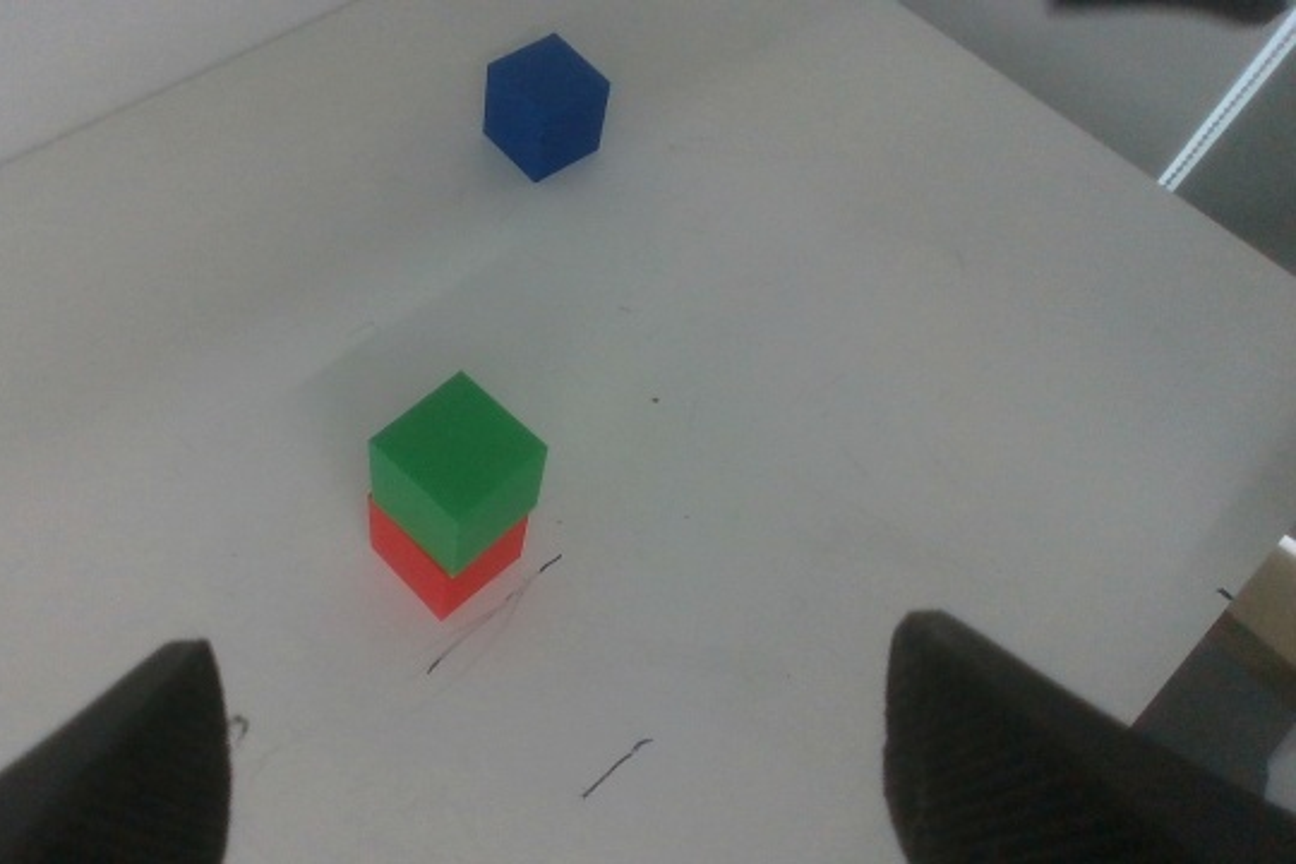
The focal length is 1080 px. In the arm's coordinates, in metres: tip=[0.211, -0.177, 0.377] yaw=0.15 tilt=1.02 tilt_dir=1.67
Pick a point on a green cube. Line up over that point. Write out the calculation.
Green cube: at (454, 464)
Where the gripper would land: below the image
Gap right in the image ≈ -0.016 m
Gap up in the image ≈ 0.191 m
Image right, in the arm's axes = (cos(yaw), sin(yaw)) = (cos(0.15), sin(0.15)) = (0.989, 0.149)
Image up, in the arm's axes = (-sin(yaw), cos(yaw)) = (-0.149, 0.989)
Move = gap right × image right + gap up × image up = -0.016 × (0.989, 0.149) + 0.191 × (-0.149, 0.989) = (-0.044, 0.187) m
New position = tip + move = (0.211, -0.177) + (-0.044, 0.187) = (0.167, 0.010) m
Distance to move = √((-0.044)² + 0.187²) = 0.192 m
Lined up before moving (within 0.02 m)? 0.192 ≥ 0.02, so no
